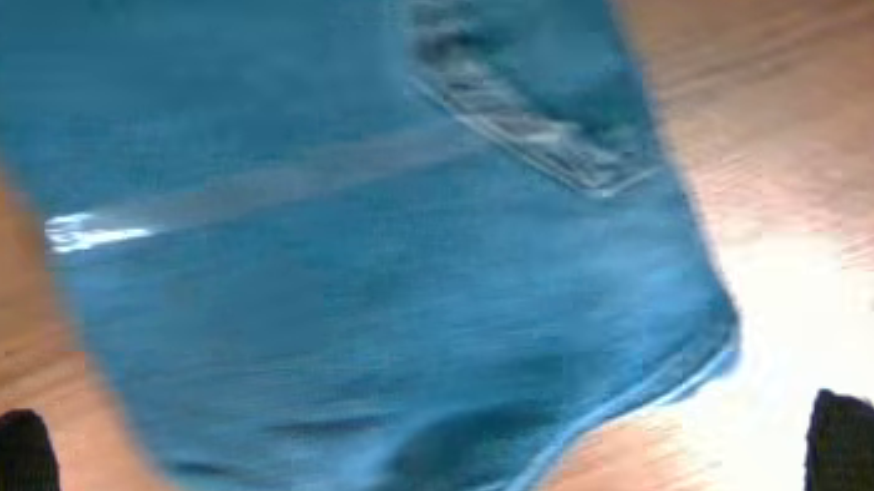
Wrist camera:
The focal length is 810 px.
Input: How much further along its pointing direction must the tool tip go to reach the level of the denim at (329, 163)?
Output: 7.1 inches
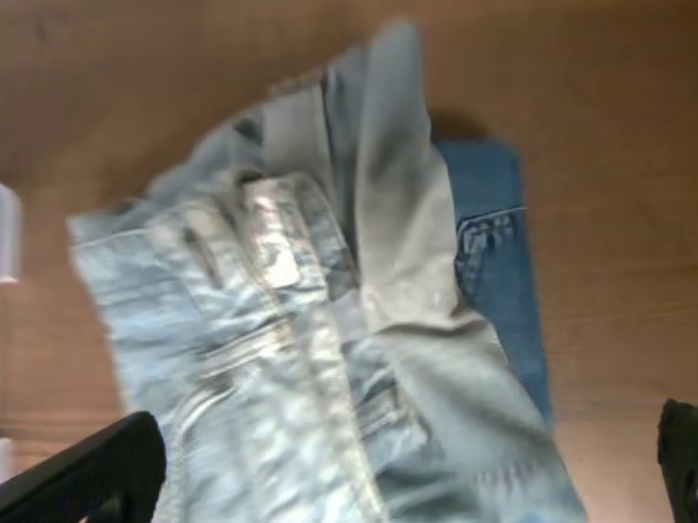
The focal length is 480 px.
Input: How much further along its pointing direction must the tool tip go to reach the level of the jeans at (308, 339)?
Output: 4.5 inches
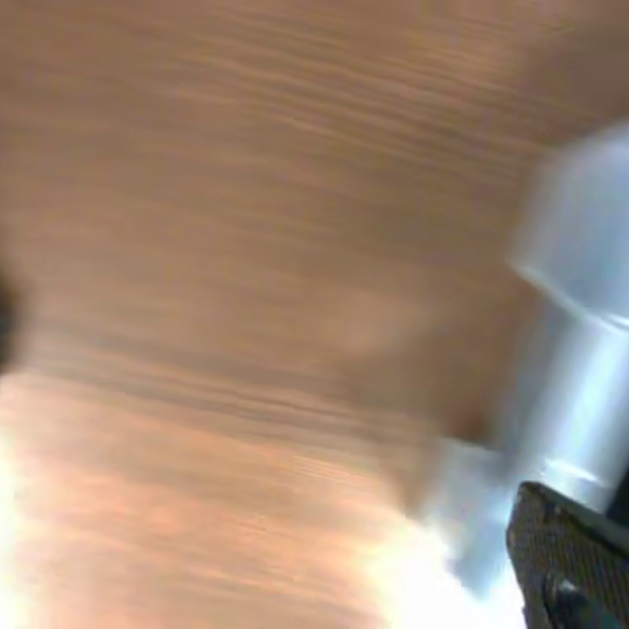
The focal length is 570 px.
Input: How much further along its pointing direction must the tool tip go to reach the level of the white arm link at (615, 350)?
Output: 7.8 inches
